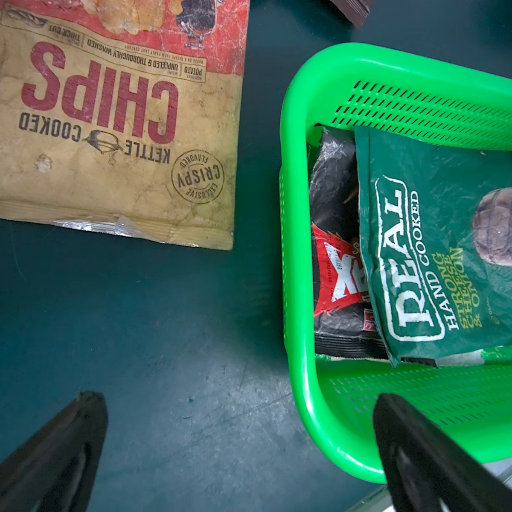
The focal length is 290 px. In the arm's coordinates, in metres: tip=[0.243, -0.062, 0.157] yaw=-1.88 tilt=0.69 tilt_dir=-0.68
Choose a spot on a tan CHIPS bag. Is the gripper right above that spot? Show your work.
Tan CHIPS bag: at (92, 120)
Where the gripper would land: (190, 345)
Error right in the image ≈ -0.080 m
Error up in the image ≈ 0.162 m
Image right, in the arm's axes = (cos(yaw), sin(yaw)) = (cos(-1.88), sin(-1.88)) = (-0.304, -0.953)
Image up, in the arm's axes = (-sin(yaw), cos(yaw)) = (0.953, -0.304)
Move = error right × image right + error up × image up = -0.080 × (-0.304, -0.953) + 0.162 × (0.953, -0.304) = (0.179, 0.027) m
Goal = tip + move = (0.243, -0.062) + (0.179, 0.027) = (0.422, -0.035) m
Length of the move = √(0.179² + 0.027²) = 0.181 m
Lined up (within 0.02 m)? 0.181 ≥ 0.02, so no
